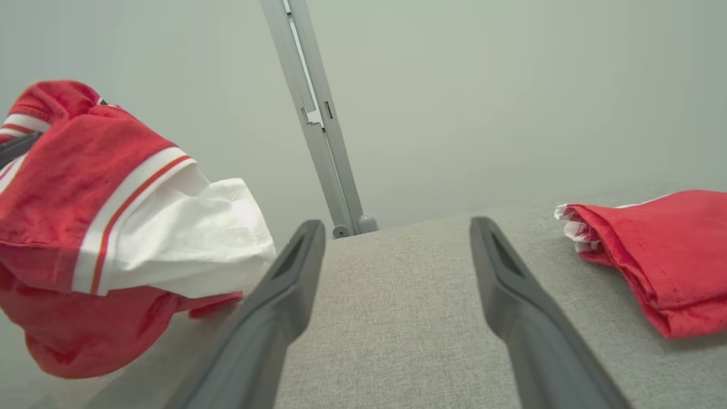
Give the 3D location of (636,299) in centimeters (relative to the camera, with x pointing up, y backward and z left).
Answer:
(-7.3, -26.7, -20.9)

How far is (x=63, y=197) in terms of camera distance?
0.22 meters

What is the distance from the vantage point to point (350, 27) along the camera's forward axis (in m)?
0.67

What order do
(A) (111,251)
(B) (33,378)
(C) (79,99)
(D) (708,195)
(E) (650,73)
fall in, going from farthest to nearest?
(E) (650,73) → (B) (33,378) → (D) (708,195) → (C) (79,99) → (A) (111,251)

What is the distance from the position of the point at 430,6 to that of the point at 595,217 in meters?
0.52

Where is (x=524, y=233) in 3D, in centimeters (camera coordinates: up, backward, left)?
(-3.2, -38.4, -17.2)

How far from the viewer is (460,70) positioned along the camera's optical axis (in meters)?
0.69

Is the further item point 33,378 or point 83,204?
point 33,378

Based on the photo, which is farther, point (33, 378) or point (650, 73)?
point (650, 73)

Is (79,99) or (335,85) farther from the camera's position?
(335,85)

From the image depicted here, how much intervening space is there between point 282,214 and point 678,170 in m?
0.86

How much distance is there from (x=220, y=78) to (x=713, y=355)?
774 mm

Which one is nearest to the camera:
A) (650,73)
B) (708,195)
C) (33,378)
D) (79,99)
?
(79,99)

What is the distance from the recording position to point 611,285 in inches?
11.23

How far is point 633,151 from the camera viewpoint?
28.52 inches

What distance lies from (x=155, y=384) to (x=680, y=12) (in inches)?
37.49

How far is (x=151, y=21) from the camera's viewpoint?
26.47 inches

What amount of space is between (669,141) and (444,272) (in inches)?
27.05

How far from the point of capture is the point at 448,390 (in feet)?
0.78

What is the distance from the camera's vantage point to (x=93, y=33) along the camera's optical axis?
684mm

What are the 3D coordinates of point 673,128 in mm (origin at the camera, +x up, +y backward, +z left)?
(155, -699, -633)

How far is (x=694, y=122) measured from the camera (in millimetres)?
691

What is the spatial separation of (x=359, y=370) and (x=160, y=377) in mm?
178
